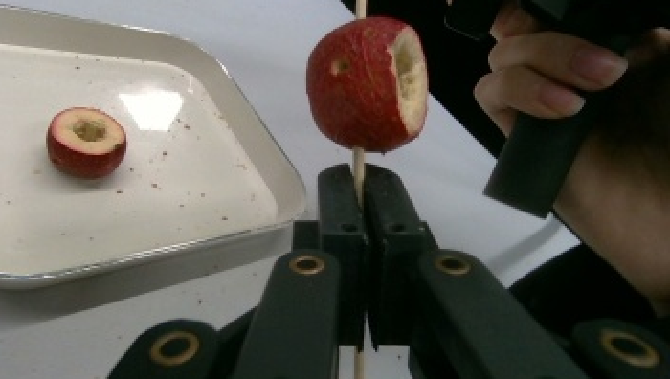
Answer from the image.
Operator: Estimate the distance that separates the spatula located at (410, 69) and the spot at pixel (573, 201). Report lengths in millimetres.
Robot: There isn't a spatula in this view.
Operator: Where in the image do you see the white tray, and how far from the camera (in millimetres)?
Robot: (280, 205), 218 millimeters
